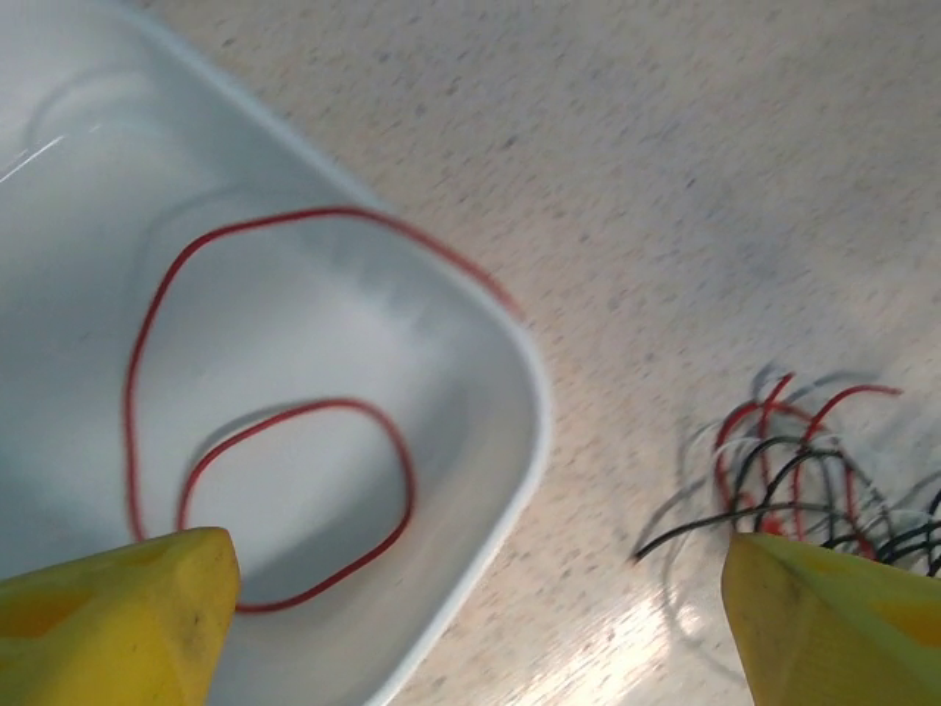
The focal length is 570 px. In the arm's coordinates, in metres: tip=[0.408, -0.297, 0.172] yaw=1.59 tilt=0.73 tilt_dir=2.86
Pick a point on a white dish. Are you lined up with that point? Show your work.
White dish: pixel (537, 412)
Where the gripper would land if lowered vertically: (384, 511)
Error right in the image ≈ 0.045 m
Error up in the image ≈ 0.036 m
Image right, in the arm's axes = (cos(yaw), sin(yaw)) = (cos(1.59), sin(1.59)) = (-0.019, 1.000)
Image up, in the arm's axes = (-sin(yaw), cos(yaw)) = (-1.000, -0.019)
Move = error right × image right + error up × image up = 0.045 × (-0.019, 1.000) + 0.036 × (-1.000, -0.019) = (-0.037, 0.044) m
Goal = tip + move = (0.408, -0.297) + (-0.037, 0.044) = (0.371, -0.253) m
Distance to move = √((-0.037)² + 0.044²) = 0.057 m
Lined up (within 0.02 m)? 0.057 ≥ 0.02, so no
